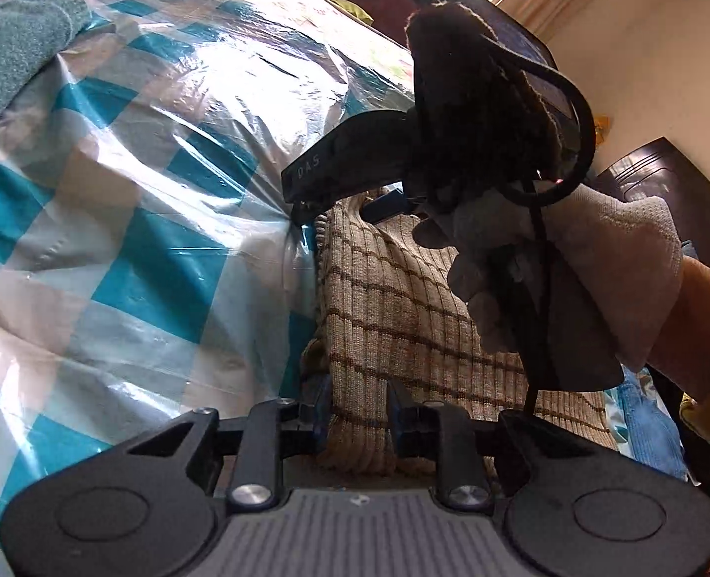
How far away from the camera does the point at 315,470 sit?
5.86 inches

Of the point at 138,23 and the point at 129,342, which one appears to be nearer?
the point at 129,342

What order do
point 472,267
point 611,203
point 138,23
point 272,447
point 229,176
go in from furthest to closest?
point 138,23, point 229,176, point 472,267, point 611,203, point 272,447

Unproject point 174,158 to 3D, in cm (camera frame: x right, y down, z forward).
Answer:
(-11.3, -8.2, 20.2)

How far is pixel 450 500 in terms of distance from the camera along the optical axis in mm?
57

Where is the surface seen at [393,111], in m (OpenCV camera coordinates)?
(0.016, -0.075, 0.144)

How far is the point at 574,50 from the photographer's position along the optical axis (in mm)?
1604

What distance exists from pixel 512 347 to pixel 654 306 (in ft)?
0.222

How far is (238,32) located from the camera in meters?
0.365

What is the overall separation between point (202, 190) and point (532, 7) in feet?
7.401

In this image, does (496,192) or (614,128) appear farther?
(614,128)

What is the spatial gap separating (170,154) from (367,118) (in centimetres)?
13.2

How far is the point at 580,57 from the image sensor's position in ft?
5.240

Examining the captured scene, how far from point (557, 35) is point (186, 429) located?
2.536 m

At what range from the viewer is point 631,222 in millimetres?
102

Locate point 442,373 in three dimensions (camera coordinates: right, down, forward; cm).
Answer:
(4.4, 4.3, 18.1)

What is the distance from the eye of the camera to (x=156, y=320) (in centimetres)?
14.8

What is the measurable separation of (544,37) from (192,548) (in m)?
2.461

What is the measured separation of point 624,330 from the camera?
110 mm

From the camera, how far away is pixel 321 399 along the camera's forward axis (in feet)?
0.377

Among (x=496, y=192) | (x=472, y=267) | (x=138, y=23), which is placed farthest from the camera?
(x=138, y=23)

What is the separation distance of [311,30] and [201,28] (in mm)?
297

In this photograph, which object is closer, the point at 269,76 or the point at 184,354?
the point at 184,354
